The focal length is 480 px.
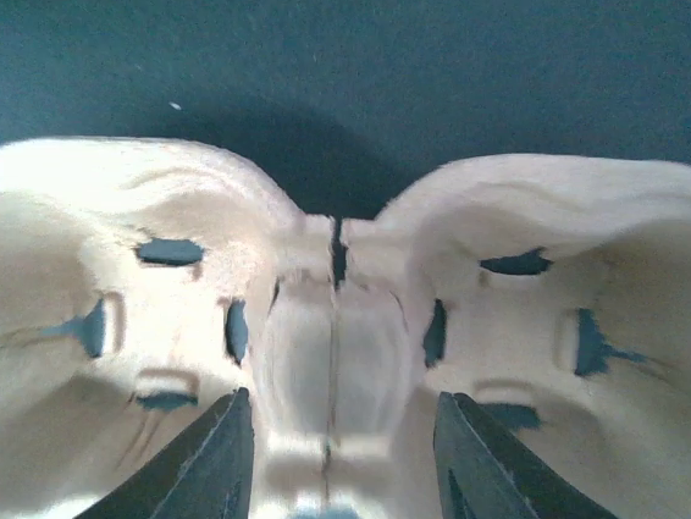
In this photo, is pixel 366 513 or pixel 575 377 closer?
pixel 366 513

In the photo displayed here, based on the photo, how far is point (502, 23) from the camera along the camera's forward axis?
0.489 ft

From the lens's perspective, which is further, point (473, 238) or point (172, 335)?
point (172, 335)

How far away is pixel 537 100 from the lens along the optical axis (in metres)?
0.151

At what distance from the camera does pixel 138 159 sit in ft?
0.337

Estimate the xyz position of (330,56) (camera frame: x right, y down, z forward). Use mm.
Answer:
(-5, -64, 149)

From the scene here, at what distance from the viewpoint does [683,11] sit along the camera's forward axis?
14.9cm

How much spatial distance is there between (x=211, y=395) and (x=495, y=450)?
0.104 m

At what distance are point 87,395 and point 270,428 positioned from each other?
0.068 metres

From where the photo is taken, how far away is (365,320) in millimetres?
105

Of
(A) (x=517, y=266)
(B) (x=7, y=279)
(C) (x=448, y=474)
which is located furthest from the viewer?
(A) (x=517, y=266)

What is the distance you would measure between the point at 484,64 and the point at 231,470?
13.5cm

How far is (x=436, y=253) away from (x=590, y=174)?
45 mm

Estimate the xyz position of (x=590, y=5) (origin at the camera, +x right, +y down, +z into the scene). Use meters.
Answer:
(0.077, -0.080, 0.149)

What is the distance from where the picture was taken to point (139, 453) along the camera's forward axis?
13.4 cm

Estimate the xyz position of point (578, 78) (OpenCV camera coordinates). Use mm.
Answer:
(73, -57, 150)

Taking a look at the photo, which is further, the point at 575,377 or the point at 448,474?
the point at 575,377

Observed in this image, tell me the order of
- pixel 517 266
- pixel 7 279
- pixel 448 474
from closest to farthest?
1. pixel 448 474
2. pixel 7 279
3. pixel 517 266

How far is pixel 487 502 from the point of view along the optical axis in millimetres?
74

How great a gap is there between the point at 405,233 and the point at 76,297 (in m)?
0.104

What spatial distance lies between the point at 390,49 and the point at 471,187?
70 millimetres

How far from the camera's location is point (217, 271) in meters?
0.149

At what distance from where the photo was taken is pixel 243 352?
0.154 m
